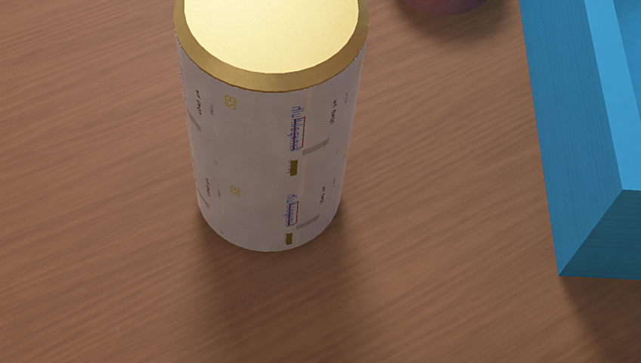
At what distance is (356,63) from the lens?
0.876 feet

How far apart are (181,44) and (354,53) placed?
0.06 m

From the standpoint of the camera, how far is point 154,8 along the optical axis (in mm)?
426

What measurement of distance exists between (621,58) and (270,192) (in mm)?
154

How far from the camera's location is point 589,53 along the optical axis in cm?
33.5

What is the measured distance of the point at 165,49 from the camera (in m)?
0.41

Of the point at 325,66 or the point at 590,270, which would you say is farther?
the point at 590,270

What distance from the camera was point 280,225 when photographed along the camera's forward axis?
1.082ft

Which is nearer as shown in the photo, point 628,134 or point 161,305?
point 628,134

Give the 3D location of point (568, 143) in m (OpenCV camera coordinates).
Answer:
(0.110, -0.017, 0.353)

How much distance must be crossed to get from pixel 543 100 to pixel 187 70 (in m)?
0.20

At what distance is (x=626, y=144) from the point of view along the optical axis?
0.30m

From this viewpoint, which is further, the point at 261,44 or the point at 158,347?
the point at 158,347

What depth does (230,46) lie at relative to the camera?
256 mm

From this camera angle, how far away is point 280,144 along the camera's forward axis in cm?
27.8

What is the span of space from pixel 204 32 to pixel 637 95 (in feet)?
0.83

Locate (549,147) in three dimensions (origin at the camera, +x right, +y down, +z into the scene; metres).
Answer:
(0.109, -0.016, 0.380)
